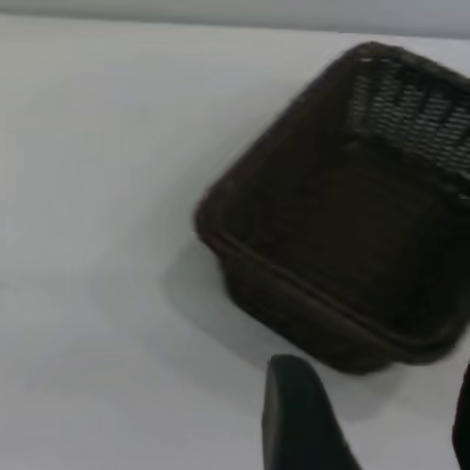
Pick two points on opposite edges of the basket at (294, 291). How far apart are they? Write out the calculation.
Real span ≈ 24.8 cm
Edges: (331, 63), (331, 366)
Apparent span = 366 - 63 = 303 px
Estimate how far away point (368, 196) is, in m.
0.570
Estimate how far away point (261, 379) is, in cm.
48.2
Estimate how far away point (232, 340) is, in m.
0.499
